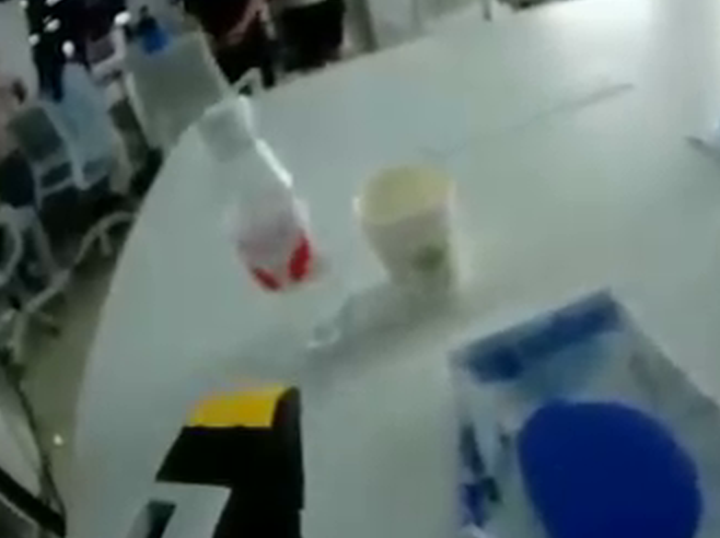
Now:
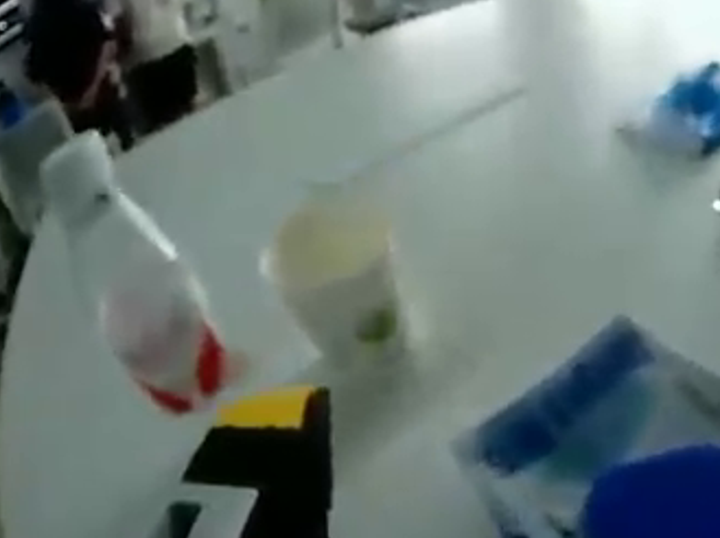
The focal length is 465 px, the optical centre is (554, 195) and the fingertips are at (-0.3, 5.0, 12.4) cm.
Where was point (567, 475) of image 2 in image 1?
[523, 398]
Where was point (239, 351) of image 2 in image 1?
[324, 257]
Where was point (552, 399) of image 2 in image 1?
[527, 338]
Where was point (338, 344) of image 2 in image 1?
[399, 268]
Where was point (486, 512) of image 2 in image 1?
[455, 406]
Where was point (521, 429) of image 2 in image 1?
[498, 354]
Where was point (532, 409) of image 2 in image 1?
[510, 342]
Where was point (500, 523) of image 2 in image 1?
[460, 416]
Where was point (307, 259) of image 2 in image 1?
[386, 202]
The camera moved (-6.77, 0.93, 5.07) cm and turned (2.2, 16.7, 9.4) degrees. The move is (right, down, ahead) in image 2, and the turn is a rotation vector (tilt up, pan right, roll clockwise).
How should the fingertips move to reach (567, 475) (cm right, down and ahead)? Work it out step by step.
In image 1: (523, 398)
Lens distortion: noticeable, but triangulation still works here
Corrected for the turn = (523, 398) rotated by (-2.2, -16.7, -9.4) degrees = (418, 446)
Disparity in x = 418 - 567 = -149 px
Pixels from centre = 418 - 554 = -136 px
Depth = (focal length * move right - pixels from centre * move ahead) / disparity = (465 * (-6.77) - (-136) * 5.07) / (-149) = (-3148.05 - (-689.52)) / (-149) = -2458.53 / (-149) = 16.5 cm
Right of the camera ~ 0.5 cm
Down from the camera ~ 11.4 cm
Offset = (right, down, depth) - fingertips = (0.5, 11.4, 16.5) - (-0.3, 5.0, 12.4) = (0.8, 6.4, 4.1) cm
Is that point where the fingertips would close? no
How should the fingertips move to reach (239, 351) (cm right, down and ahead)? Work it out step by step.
In image 1: (324, 257)
Lens distortion: too large to triangulate
Depth ~ 23.5 cm
Right of the camera ~ -20.1 cm
Down from the camera ~ 9.9 cm
Offset = (right, down, depth) - fingertips = (-20.1, 9.9, 23.5) - (-0.3, 5.0, 12.4) = (-19.8, 4.9, 11.1) cm
Is that point where the fingertips would close? no
